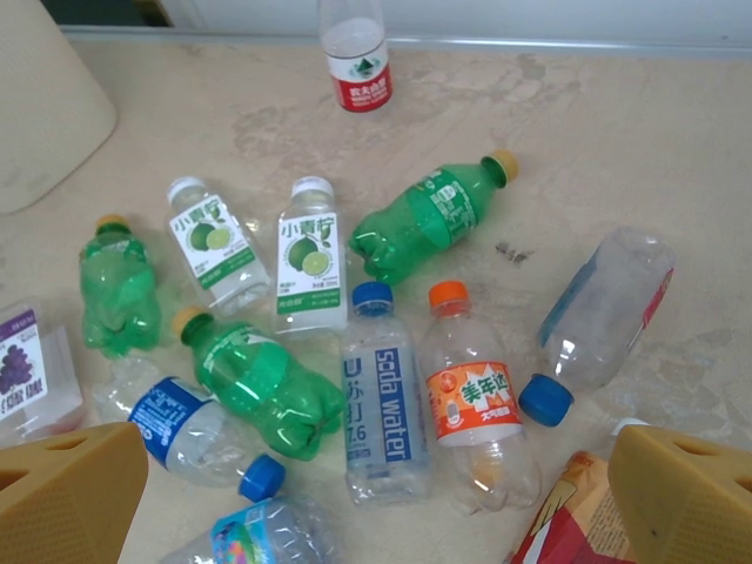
**Question:** If I want a cropped picture showing the blue cap at 546,400 without the tan-and-red-labelled bottle at 350,24, should I cut from the right or left side?
[A] right
[B] left
**Answer:** [B] left

**Question:** Does nudging the blue cap at 546,400 toward the right edge of the picture mean closing in on the tan-and-red-labelled bottle at 350,24 sideways?
[A] yes
[B] no
**Answer:** [B] no

**Question:** If you slide a card upward over the picture from the bottom, which of the blue-capped bottle at 384,434 or the tan-and-red-labelled bottle at 350,24 disappears later?
[A] the tan-and-red-labelled bottle
[B] the blue-capped bottle
**Answer:** [A] the tan-and-red-labelled bottle

